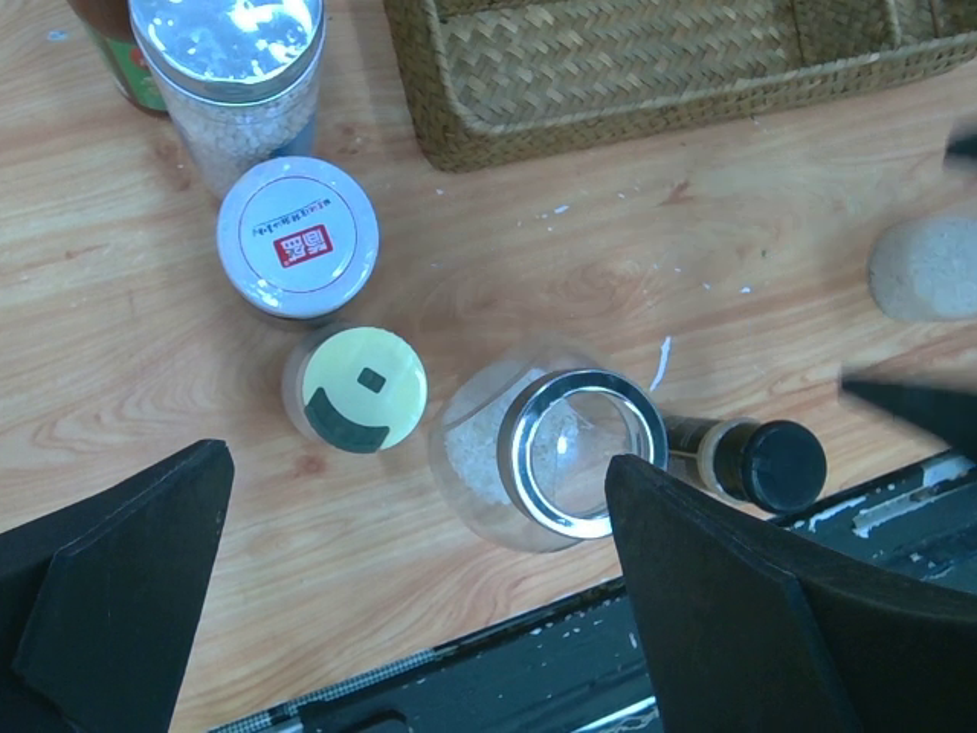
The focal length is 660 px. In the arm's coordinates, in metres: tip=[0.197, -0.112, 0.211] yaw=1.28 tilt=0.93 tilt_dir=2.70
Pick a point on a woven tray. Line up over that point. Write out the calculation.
Woven tray: pixel (570, 75)
Where the gripper would land: (367, 433)
Offset right in the image: about 0.122 m
Offset up in the image: about 0.197 m
Image right, in the arm's axes = (cos(yaw), sin(yaw)) = (cos(1.28), sin(1.28)) = (0.287, 0.958)
Image up, in the arm's axes = (-sin(yaw), cos(yaw)) = (-0.958, 0.287)
Move = offset right * image right + offset up * image up = 0.122 * (0.287, 0.958) + 0.197 * (-0.958, 0.287) = (-0.154, 0.173) m
New position = tip + move = (0.197, -0.112) + (-0.154, 0.173) = (0.043, 0.061) m
Distance to move = sqrt((-0.154)^2 + 0.173^2) = 0.232 m
Lined up before moving (within 0.02 m)? 0.232 >= 0.02, so no
